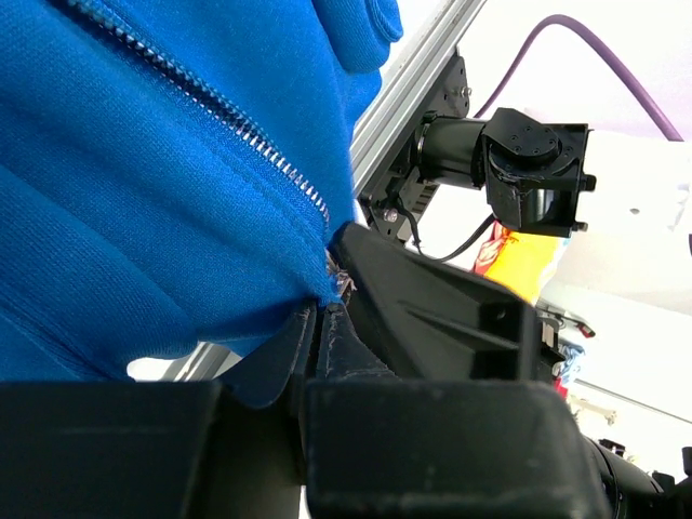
How far is the spot at 136,484 from me, looking through this camera, in centimetres? Leave out the unit. 3.0
Which sits in front relative to the camera, the spot at 25,92 or the spot at 180,289? spot at 25,92
Measure the straight-line distance from the spot at 163,82 to the spot at 25,92. (Unit: centimetres) Leave out the unit. 3.1
Is the spot at 163,82 further back in the scene than the spot at 583,387? (yes/no) no
Estimate depth: the spot at 109,349. (Unit: centimetres) Leave out the unit. 11.6
the depth at the spot at 619,213, in centimetres? Leave out the unit. 30.4
